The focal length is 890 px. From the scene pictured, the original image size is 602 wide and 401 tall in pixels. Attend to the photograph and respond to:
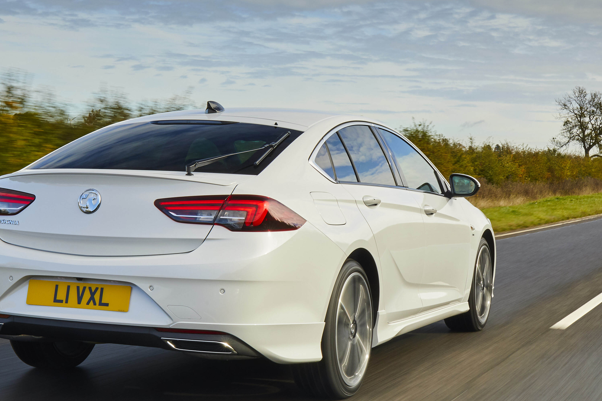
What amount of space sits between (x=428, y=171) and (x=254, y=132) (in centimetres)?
213

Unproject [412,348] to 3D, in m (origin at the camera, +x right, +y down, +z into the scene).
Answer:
(0.82, 1.09, 6.69)

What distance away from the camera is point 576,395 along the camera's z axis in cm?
527

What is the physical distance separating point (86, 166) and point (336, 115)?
5.42ft

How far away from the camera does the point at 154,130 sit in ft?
17.0

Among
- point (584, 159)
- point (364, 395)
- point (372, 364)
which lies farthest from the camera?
point (584, 159)

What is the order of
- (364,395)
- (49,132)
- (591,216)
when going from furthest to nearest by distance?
1. (591,216)
2. (49,132)
3. (364,395)

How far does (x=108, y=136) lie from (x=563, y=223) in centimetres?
2084

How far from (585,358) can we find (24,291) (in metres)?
3.92

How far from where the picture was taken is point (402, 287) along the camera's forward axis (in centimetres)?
568

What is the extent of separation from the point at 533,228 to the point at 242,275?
1897 centimetres

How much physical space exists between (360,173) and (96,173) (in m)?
1.72

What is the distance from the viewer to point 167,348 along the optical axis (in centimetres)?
416

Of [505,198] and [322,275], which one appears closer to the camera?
[322,275]

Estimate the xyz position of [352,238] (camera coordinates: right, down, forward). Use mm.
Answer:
(280, 208, 4903)

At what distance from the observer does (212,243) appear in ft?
13.7

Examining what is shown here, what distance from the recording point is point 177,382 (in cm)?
528

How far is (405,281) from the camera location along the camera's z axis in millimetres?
5728

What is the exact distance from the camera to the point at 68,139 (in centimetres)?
1418

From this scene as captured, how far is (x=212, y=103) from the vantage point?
18.3ft

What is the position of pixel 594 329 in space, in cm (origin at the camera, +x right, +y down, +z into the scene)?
(243, 107, 757)

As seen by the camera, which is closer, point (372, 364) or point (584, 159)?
point (372, 364)

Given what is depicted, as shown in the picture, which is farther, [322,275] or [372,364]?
[372,364]
